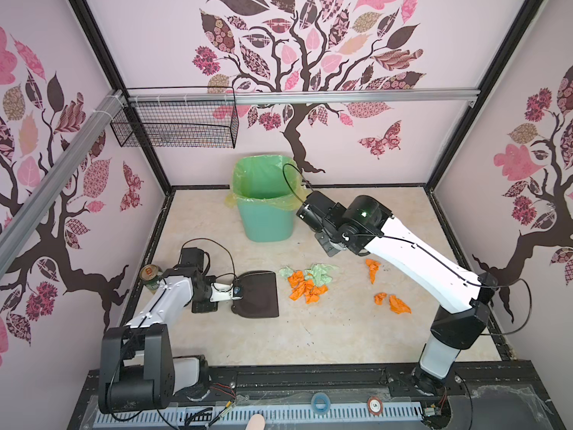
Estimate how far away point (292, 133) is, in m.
1.082
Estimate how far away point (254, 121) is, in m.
1.040
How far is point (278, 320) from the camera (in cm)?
86.9
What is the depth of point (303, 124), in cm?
105.3
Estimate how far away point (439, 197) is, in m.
1.251
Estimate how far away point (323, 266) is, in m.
0.978
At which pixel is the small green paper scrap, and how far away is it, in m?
(287, 271), 0.956 m
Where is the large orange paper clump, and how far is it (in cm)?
(303, 287), 92.1 cm
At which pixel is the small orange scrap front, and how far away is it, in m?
(378, 299), 0.897 m
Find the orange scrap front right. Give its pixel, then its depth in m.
(396, 304), 0.879 m
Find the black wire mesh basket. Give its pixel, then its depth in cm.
(209, 122), 80.9 cm
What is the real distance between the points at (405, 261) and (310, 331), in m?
0.502
